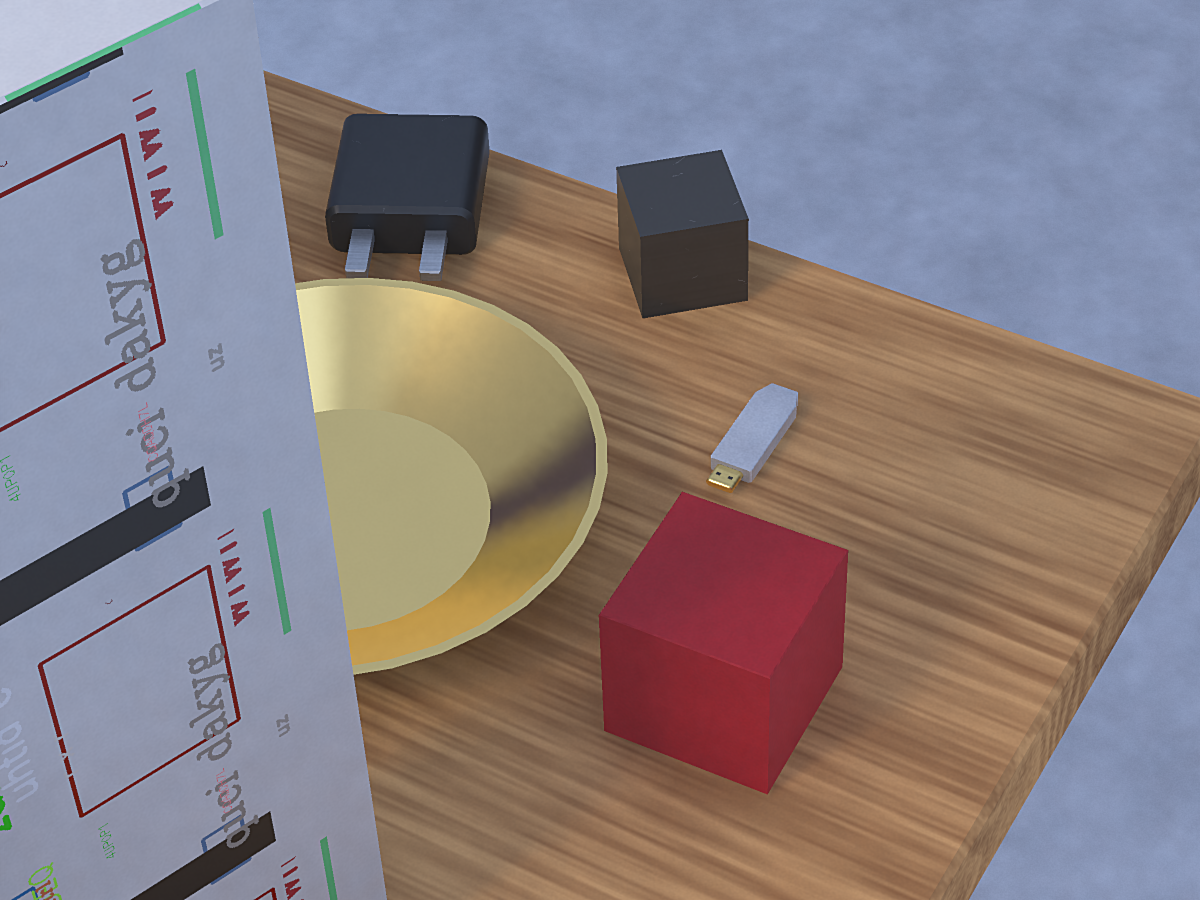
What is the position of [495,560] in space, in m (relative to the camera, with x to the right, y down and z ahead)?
(-0.028, 0.029, 0.734)

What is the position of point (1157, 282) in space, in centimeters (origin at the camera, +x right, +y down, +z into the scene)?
(40.7, -12.2, 200.9)

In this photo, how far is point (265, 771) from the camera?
581mm

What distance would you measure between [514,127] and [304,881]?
62.26 inches

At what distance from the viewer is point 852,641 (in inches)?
28.37

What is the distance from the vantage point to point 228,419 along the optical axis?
51.1cm

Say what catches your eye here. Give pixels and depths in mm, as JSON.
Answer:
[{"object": "plug", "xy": [407, 189], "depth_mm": 824}]

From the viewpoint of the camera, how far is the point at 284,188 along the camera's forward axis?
85.6 cm

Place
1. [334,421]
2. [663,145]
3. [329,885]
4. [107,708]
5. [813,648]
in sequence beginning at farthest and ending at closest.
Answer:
1. [663,145]
2. [334,421]
3. [813,648]
4. [329,885]
5. [107,708]

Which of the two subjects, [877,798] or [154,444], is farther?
[877,798]

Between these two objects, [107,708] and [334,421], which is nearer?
[107,708]

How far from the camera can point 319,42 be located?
7.349 feet

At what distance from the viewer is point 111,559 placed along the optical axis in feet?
1.677

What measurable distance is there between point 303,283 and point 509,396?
0.233 feet

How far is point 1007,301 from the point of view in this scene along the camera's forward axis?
2000mm

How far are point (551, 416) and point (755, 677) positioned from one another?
0.423 ft

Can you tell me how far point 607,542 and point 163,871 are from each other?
0.205 meters

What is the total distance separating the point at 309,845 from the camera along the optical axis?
1.991 ft
